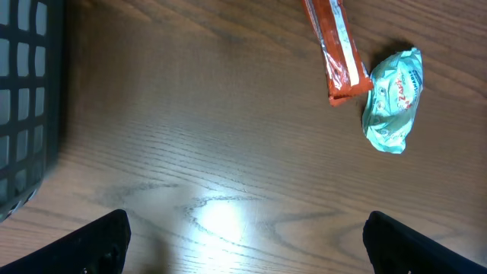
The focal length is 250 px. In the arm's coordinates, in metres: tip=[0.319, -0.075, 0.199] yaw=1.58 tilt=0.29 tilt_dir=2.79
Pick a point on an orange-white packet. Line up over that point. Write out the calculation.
Orange-white packet: pixel (348, 79)
Spot straight below the gripper: (225, 133)
Offset right in the image ≈ 0.135 m
Offset up in the image ≈ 0.066 m
Image right, in the arm's axes = (cos(yaw), sin(yaw)) = (cos(1.58), sin(1.58)) = (-0.009, 1.000)
Image up, in the arm's axes = (-sin(yaw), cos(yaw)) = (-1.000, -0.009)
Move = offset right * image right + offset up * image up = 0.135 * (-0.009, 1.000) + 0.066 * (-1.000, -0.009) = (-0.067, 0.134) m
Target = tip + move = (0.319, -0.075) + (-0.067, 0.134) = (0.252, 0.059) m
Distance to move = sqrt((-0.067)^2 + 0.134^2) = 0.150 m
Lined up before the move (within 0.02 m)? 0.150 >= 0.02, so no
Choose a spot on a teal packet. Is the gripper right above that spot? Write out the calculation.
Teal packet: pixel (393, 101)
Spot straight below the gripper: (225, 133)
Offset right in the image ≈ 0.186 m
Offset up in the image ≈ 0.042 m
Image right, in the arm's axes = (cos(yaw), sin(yaw)) = (cos(1.58), sin(1.58)) = (-0.009, 1.000)
Image up, in the arm's axes = (-sin(yaw), cos(yaw)) = (-1.000, -0.009)
Move = offset right * image right + offset up * image up = 0.186 * (-0.009, 1.000) + 0.042 * (-1.000, -0.009) = (-0.044, 0.186) m
Target = tip + move = (0.319, -0.075) + (-0.044, 0.186) = (0.275, 0.111) m
Distance to move = sqrt((-0.044)^2 + 0.186^2) = 0.191 m
Lined up (within 0.02 m)? 0.191 >= 0.02, so no
